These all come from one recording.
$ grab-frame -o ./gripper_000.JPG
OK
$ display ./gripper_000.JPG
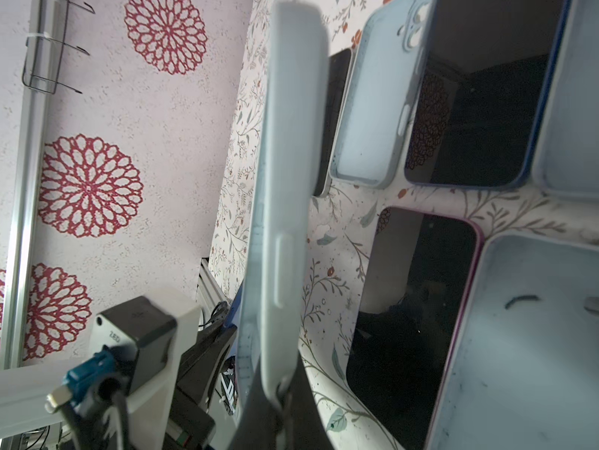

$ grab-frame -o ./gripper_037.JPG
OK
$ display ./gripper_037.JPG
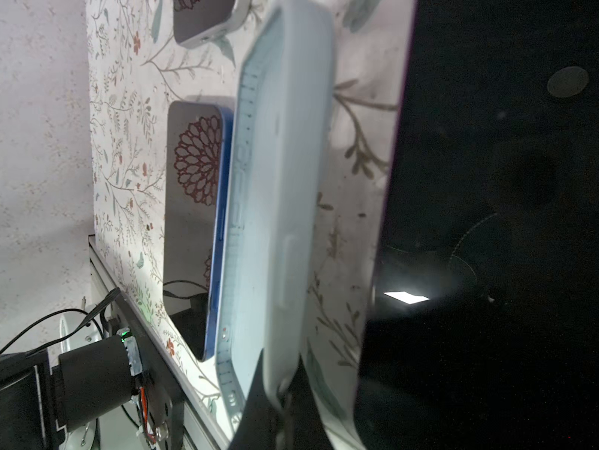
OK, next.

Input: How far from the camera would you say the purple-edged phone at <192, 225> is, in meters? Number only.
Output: 0.153
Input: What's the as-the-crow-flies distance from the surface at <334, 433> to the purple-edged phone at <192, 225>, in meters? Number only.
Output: 0.123
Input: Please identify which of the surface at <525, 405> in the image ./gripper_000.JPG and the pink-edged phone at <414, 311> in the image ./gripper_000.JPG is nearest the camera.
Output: surface at <525, 405> in the image ./gripper_000.JPG
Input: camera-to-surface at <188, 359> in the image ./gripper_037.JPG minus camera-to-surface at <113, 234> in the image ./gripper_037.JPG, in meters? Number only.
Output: -0.134
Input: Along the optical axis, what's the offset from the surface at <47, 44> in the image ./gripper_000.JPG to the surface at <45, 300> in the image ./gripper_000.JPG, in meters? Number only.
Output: 0.095
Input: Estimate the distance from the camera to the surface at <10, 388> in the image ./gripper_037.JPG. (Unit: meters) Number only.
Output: 0.167
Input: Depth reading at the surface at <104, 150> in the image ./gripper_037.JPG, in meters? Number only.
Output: 0.322
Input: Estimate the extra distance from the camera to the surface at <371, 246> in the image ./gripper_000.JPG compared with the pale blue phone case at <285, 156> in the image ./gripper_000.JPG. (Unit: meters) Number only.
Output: 0.169
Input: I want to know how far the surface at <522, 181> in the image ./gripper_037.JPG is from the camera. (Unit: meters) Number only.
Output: 0.055
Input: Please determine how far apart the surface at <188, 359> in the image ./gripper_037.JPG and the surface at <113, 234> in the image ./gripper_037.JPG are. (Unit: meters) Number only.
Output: 0.231
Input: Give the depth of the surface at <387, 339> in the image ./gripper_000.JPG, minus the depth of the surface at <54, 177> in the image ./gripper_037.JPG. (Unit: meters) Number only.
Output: -0.208
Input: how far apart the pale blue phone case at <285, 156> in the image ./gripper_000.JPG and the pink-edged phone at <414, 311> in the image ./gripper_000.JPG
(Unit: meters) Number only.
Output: 0.165
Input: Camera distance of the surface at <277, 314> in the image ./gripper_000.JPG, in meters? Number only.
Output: 0.064
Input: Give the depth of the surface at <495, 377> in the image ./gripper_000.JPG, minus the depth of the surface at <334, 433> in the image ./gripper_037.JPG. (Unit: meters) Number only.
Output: 0.046
